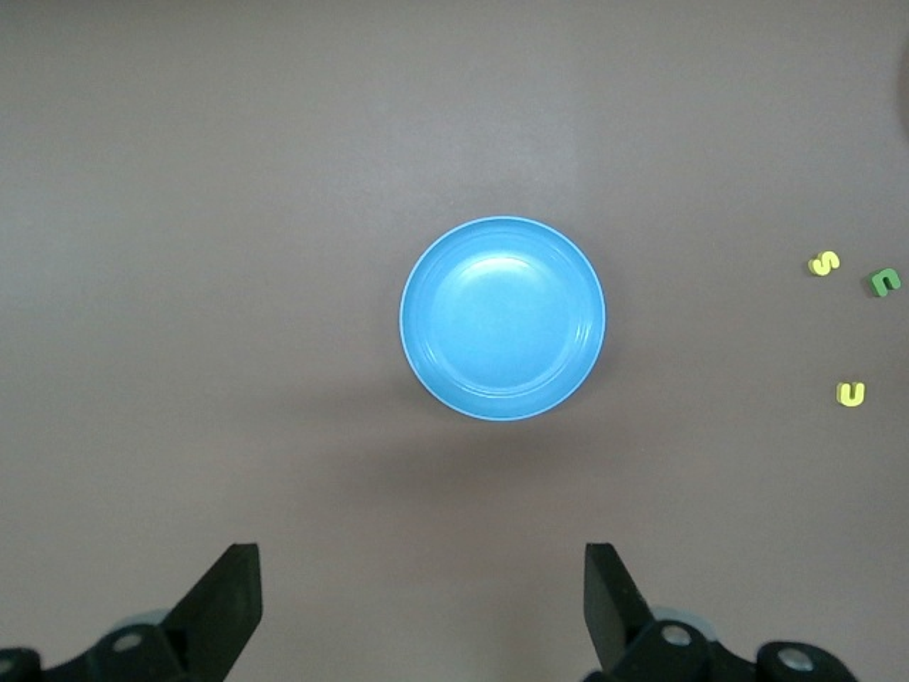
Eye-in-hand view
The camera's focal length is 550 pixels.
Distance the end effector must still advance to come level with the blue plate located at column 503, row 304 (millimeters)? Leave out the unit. 387
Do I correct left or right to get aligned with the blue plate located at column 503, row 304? right
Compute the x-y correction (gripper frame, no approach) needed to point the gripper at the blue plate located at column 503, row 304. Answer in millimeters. right 53 and up 71
